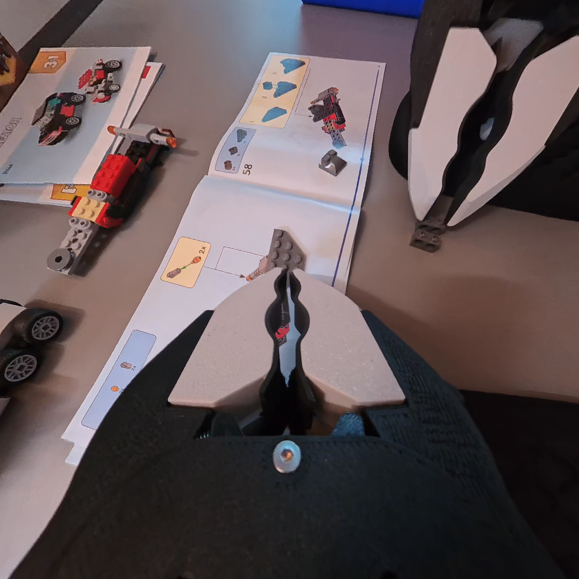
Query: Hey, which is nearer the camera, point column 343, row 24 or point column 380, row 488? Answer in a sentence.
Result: Point column 380, row 488 is closer to the camera.
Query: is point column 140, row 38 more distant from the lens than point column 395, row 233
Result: yes
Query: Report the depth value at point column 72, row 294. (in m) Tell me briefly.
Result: Depth: 0.167 m.
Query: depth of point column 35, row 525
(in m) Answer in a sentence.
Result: Its depth is about 0.119 m.
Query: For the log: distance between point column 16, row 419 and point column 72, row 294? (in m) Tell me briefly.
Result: Looks like 0.077 m.
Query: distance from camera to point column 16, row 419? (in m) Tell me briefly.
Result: Depth: 0.138 m.
